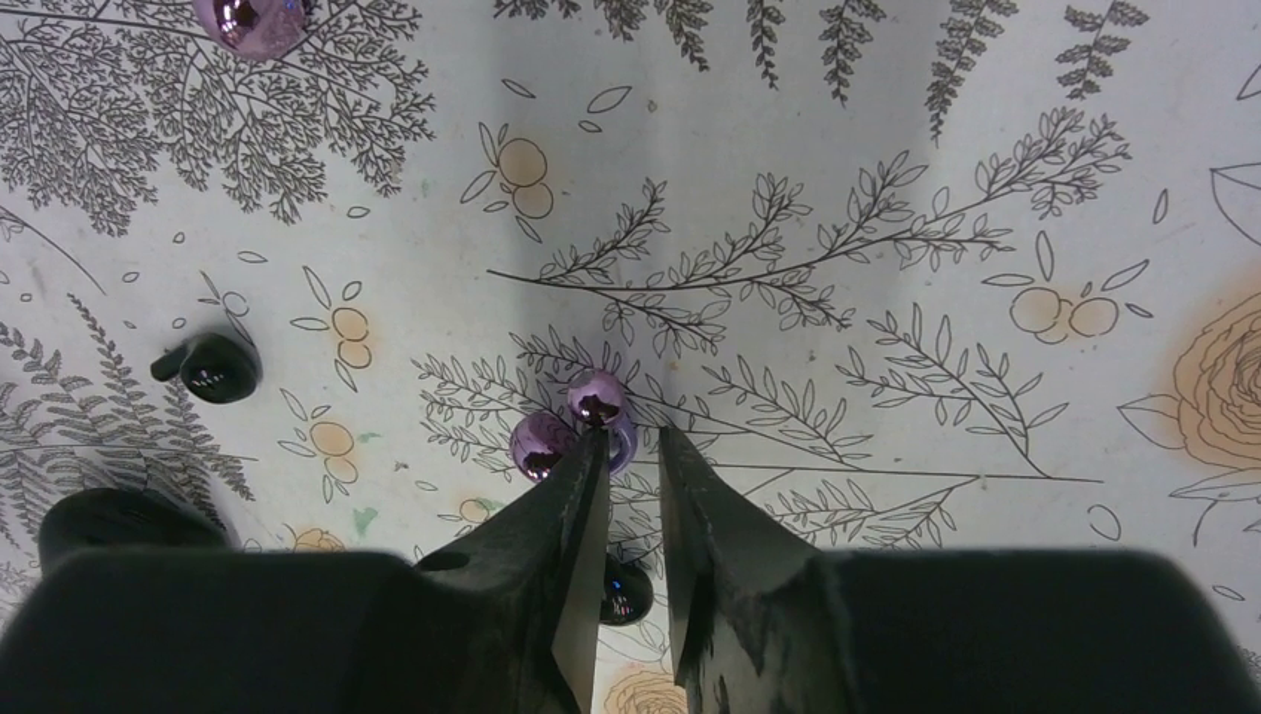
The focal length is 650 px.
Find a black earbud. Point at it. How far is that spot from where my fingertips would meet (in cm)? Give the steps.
Where the fingertips would meet: pixel (633, 443), depth ≈ 14.9 cm
Black earbud: pixel (211, 363), depth ≈ 15.6 cm
Ahead = object depth − fingertip depth = 15.6 − 14.9 = 0.7 cm
Right of the fingertips ≈ -10.3 cm
Down from the fingertips ≈ -1.8 cm
Total distance = √(ahead² + right² + down²) = √(0.7² + (-10.3)² + (-1.8)²) = 10.5 cm
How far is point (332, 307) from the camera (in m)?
0.154
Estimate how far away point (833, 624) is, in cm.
3.1
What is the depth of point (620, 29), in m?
0.117
